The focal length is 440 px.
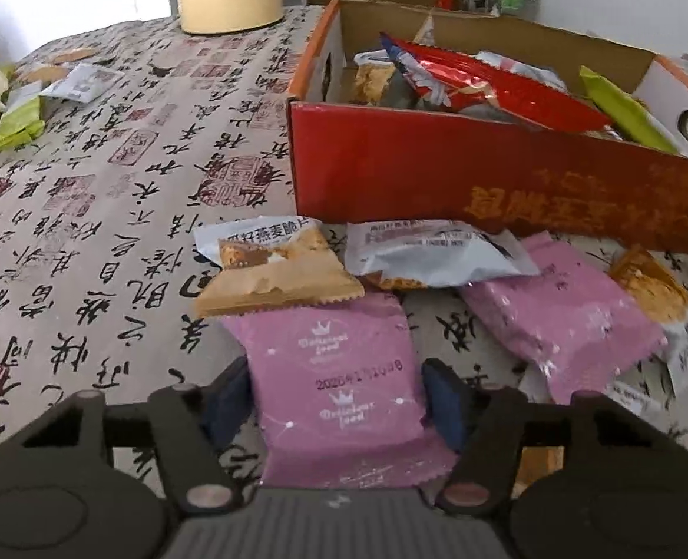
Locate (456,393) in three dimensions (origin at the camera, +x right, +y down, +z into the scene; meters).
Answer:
(0.030, 0.030, 0.112)

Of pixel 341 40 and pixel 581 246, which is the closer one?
pixel 581 246

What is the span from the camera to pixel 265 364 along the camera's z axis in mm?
137

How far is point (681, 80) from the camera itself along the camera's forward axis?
0.282 m

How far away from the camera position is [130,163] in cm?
27.2

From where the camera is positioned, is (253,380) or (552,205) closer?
(253,380)

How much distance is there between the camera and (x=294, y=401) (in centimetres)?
13.2

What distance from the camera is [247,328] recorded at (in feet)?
0.478

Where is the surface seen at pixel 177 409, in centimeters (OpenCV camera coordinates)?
(-3.6, 2.8, 8.7)

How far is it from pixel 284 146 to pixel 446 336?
17.3 cm

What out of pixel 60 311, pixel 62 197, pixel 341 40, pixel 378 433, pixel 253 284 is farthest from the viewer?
pixel 341 40

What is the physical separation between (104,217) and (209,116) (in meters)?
0.128

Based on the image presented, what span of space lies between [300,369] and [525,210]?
0.471ft

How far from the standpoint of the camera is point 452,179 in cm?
20.0

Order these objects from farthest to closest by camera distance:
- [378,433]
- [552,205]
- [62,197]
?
[62,197] > [552,205] > [378,433]

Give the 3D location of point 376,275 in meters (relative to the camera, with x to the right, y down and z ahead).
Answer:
(0.013, -0.002, 0.179)

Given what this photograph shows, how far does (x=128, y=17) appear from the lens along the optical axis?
218.4cm

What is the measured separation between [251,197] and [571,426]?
8.25 inches

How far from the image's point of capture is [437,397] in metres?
0.125

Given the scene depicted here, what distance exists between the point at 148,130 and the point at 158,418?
28.2cm

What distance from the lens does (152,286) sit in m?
0.200

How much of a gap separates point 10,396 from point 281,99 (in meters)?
0.289

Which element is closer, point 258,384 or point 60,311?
point 258,384
